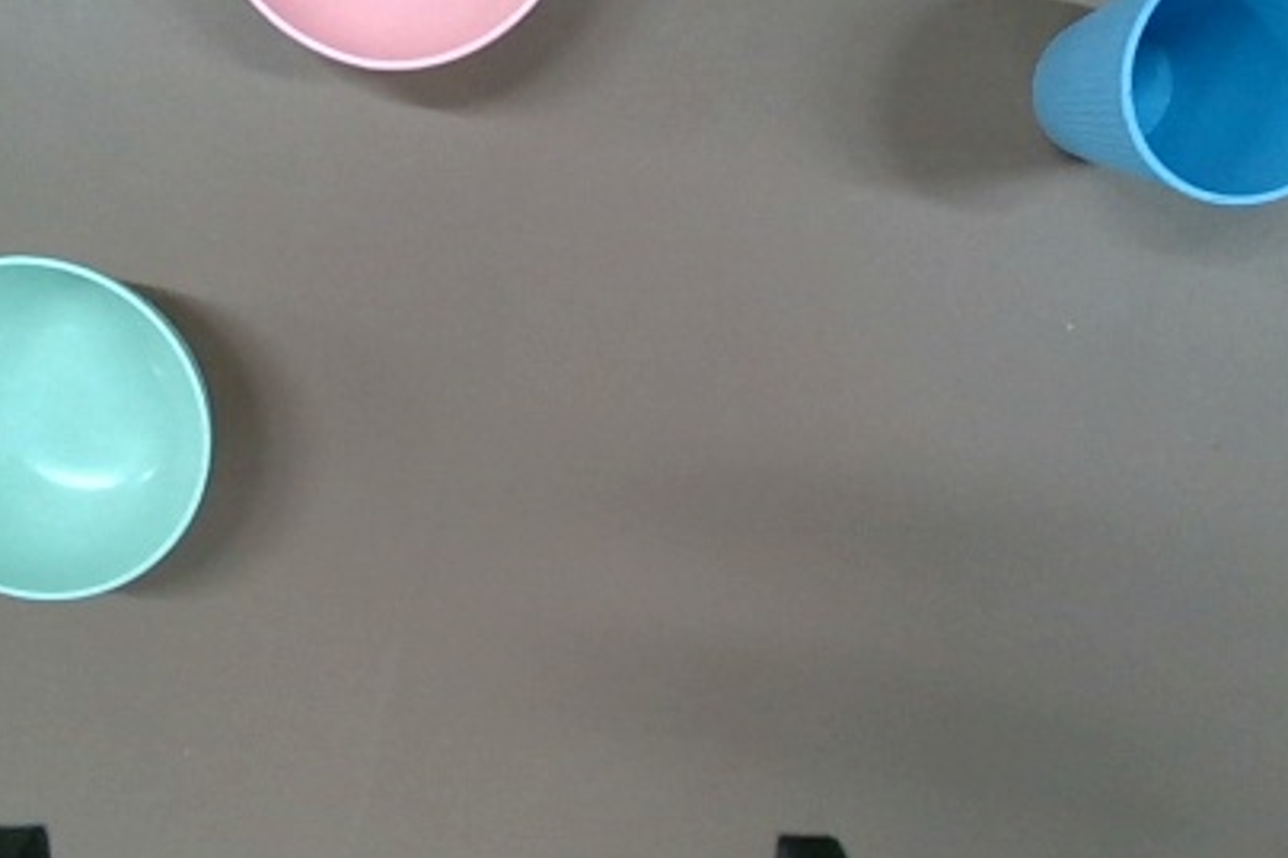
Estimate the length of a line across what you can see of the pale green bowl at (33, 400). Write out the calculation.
Real size ≈ 13.5 cm
Edge pixels: (35, 259), (35, 598)
Size in pixels = 598 − 259 = 339 px
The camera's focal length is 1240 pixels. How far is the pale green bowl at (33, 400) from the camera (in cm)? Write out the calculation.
Depth = focal length × real size ÷ size in pixels = 1240 × 13.5 ÷ 339 = 49.4 cm
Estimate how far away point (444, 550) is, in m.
0.536
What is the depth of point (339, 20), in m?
0.463
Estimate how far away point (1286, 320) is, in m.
0.506
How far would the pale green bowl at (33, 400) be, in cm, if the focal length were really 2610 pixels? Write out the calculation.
Depth = focal length × real size ÷ size in pixels = 2610 × 13.5 ÷ 339 = 103.9 cm
